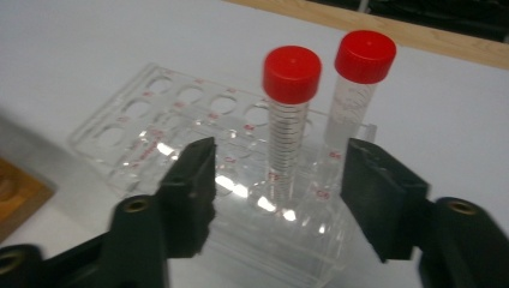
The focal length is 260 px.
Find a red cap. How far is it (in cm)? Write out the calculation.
Pixel: (292, 66)
Edge pixels: (285, 103), (296, 47)
Size in pixels = √((296 − 285)² + (103 − 47)²) = 57 px
Physical size ≈ 2.1 cm
Distance from the camera = focal length × physical size ÷ size in pixels = 260 × 2.1 ÷ 57 = 9.6 cm
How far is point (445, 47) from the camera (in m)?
0.340
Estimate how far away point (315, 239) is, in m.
0.111
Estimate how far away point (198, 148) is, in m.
0.089
